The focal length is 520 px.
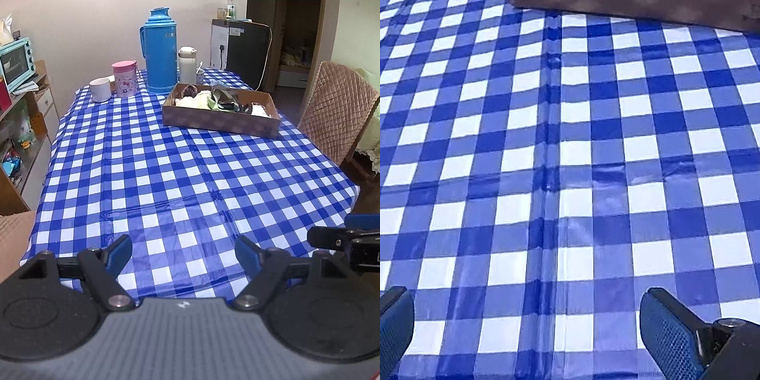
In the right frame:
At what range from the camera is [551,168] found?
0.438 m

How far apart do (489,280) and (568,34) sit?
31.7cm

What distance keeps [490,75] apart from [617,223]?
0.242 m

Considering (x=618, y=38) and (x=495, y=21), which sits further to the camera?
(x=495, y=21)

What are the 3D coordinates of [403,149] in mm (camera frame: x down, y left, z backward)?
(-39, 161, -489)

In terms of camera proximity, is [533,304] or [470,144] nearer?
[533,304]

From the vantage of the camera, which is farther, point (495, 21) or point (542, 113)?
point (495, 21)

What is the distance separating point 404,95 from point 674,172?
30.9cm

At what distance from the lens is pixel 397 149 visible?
1.603 feet

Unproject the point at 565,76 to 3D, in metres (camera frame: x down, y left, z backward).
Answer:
(-0.115, 0.004, -0.519)

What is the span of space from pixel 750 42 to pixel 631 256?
28.5cm

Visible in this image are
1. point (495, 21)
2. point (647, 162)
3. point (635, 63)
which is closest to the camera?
point (647, 162)

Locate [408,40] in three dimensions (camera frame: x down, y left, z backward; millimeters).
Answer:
(-193, 207, -632)

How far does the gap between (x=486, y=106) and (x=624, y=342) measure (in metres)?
0.282

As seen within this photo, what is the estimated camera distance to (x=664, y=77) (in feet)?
1.623

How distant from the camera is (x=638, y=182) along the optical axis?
41.4 cm

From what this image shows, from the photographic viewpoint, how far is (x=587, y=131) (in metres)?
0.460

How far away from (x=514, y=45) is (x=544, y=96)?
0.361 ft

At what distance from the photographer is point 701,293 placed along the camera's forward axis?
34.1 cm

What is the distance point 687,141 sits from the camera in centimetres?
43.3

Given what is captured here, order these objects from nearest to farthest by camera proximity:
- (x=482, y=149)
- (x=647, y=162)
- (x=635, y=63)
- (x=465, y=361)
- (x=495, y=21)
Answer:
(x=465, y=361) → (x=647, y=162) → (x=482, y=149) → (x=635, y=63) → (x=495, y=21)

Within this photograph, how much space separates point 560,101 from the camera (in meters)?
0.493

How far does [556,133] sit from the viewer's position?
18.27 inches
